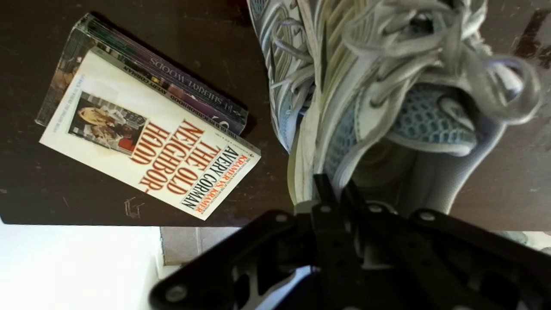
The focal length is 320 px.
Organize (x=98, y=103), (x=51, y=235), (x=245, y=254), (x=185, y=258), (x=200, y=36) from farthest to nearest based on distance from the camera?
(x=185, y=258)
(x=51, y=235)
(x=200, y=36)
(x=98, y=103)
(x=245, y=254)

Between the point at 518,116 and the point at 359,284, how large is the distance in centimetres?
10.3

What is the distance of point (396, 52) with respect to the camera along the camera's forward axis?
5.51 inches

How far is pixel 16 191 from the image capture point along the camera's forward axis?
0.379 m

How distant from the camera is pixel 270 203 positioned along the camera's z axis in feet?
1.417

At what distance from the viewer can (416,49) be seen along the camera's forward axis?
0.138 m

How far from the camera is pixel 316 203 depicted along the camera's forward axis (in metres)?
0.144

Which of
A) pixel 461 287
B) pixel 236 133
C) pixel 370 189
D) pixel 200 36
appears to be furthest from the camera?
pixel 236 133

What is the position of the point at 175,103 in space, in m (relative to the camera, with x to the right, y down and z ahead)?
(-0.094, -0.049, 0.292)

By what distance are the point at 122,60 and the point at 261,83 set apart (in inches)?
5.29

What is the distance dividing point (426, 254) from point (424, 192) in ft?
0.294

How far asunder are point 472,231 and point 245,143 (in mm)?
249

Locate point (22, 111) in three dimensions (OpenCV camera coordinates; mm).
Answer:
(-264, -47, 327)

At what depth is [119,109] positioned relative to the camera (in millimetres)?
288

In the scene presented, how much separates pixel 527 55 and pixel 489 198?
217 mm

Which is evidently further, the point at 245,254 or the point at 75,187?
the point at 75,187

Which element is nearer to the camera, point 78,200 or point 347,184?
point 347,184

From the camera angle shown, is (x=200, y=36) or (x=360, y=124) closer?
(x=360, y=124)

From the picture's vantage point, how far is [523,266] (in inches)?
3.69

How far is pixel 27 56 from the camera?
29.8 cm

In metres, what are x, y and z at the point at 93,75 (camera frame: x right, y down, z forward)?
(-0.157, -0.070, 0.269)

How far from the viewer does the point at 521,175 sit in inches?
17.86

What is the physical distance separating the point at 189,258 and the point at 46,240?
989 millimetres
